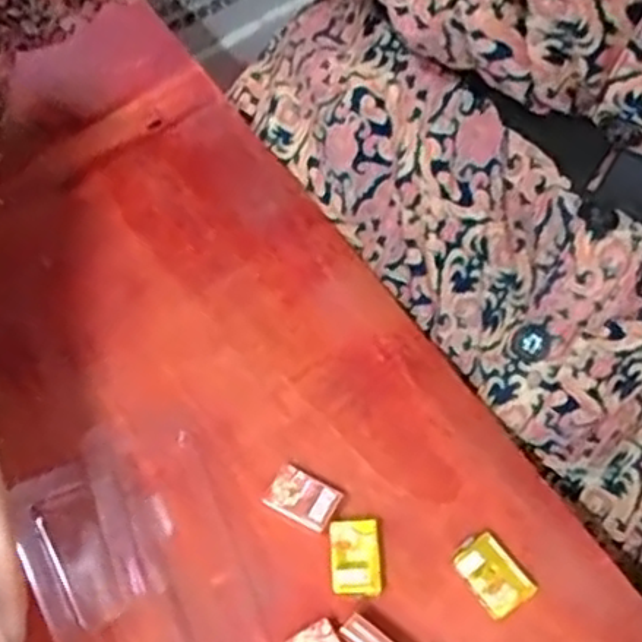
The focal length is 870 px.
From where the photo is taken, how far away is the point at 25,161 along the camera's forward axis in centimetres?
38.0

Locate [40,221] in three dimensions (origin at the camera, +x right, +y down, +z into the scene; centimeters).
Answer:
(-11.9, -4.2, 36.7)

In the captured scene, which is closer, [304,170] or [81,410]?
[81,410]

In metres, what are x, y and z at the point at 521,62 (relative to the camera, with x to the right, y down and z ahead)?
(0.064, -0.082, 0.286)

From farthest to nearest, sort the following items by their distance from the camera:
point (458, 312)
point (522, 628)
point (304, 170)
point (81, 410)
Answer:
point (304, 170) → point (458, 312) → point (81, 410) → point (522, 628)

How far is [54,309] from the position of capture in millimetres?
345

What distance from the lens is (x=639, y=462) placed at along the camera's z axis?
0.380 metres

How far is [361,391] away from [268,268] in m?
0.065

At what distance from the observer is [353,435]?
0.320m

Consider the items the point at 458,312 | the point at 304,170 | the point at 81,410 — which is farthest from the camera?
the point at 304,170

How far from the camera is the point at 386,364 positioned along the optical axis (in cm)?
33.4

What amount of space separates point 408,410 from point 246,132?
0.146m

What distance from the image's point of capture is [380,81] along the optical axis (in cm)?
35.9

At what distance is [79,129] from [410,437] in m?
0.201

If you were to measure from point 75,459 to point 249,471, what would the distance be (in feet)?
0.208

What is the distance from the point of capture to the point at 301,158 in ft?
1.284

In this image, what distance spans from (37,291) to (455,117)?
0.179m

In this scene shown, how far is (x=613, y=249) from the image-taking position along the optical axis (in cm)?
31.4

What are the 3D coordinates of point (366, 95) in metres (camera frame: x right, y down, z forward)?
(0.018, -0.090, 0.358)

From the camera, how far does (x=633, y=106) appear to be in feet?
0.894

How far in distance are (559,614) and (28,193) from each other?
0.888 feet

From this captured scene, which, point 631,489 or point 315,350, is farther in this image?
point 631,489

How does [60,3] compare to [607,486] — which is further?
[607,486]
